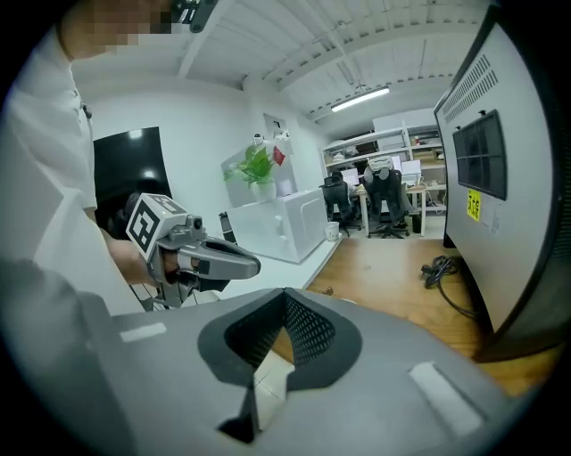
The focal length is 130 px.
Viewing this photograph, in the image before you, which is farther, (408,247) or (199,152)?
(199,152)

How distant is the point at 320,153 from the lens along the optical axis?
304.2cm

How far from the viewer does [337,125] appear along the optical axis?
3199 mm

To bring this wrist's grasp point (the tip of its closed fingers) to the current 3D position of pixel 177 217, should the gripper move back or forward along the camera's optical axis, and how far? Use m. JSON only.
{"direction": "forward", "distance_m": 0.044}

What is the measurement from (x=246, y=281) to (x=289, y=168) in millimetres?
1228

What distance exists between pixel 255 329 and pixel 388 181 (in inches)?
74.87

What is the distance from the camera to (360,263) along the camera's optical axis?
1.498ft

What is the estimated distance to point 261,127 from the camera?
1.635 meters

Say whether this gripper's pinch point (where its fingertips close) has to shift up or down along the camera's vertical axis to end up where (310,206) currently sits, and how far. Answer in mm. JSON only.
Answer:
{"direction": "up", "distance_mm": 134}

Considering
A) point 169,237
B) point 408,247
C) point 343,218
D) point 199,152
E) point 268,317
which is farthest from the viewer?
point 343,218

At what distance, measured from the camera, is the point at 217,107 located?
3.858ft

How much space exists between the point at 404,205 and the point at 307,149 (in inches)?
80.05

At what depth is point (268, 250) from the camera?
597 mm

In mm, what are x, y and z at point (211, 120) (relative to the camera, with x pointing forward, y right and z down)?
(1153, -815, -1154)

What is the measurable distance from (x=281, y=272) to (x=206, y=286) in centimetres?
33.5

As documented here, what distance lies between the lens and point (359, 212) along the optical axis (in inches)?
99.68

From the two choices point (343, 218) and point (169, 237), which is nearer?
point (169, 237)

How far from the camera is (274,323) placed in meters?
0.089

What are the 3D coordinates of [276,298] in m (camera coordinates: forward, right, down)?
(0.091, -0.007, 0.054)

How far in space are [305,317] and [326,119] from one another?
14.421 feet

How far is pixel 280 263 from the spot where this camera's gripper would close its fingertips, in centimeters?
46.7

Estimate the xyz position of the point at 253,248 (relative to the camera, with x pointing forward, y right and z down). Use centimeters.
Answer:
(68.1, -16.6, 12.3)

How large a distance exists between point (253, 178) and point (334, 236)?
43.3 centimetres

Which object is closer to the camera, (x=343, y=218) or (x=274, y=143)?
(x=274, y=143)

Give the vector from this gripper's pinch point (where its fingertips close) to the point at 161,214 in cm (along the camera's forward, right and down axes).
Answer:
(1.6, -13.7, -6.6)

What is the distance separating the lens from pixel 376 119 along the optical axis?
2.745 m

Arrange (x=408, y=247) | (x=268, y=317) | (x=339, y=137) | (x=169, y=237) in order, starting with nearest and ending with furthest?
(x=268, y=317) → (x=169, y=237) → (x=408, y=247) → (x=339, y=137)
